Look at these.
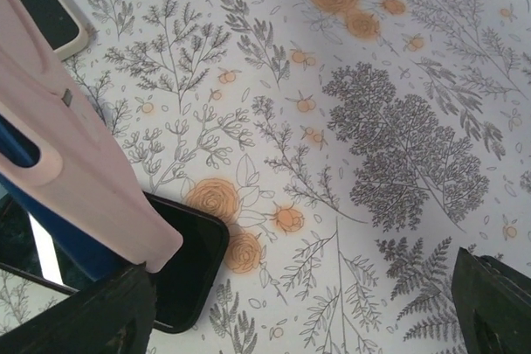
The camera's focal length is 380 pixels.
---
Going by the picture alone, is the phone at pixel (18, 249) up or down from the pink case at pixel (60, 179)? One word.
down
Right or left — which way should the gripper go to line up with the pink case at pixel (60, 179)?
left
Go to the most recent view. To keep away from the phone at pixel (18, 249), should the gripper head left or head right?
right
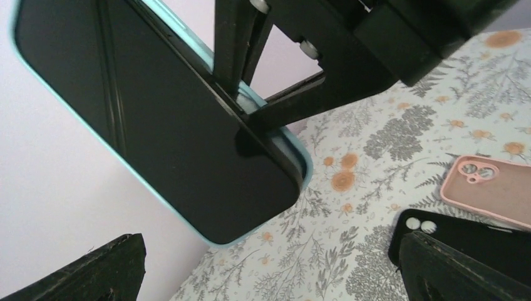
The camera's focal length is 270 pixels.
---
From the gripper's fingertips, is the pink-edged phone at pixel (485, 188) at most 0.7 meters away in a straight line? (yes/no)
yes
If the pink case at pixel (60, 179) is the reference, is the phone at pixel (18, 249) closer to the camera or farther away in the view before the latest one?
farther
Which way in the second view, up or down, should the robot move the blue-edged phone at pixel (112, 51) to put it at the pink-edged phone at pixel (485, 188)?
down
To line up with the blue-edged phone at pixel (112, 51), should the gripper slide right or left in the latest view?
left
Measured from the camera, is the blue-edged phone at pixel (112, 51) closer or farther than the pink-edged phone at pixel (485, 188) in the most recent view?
closer
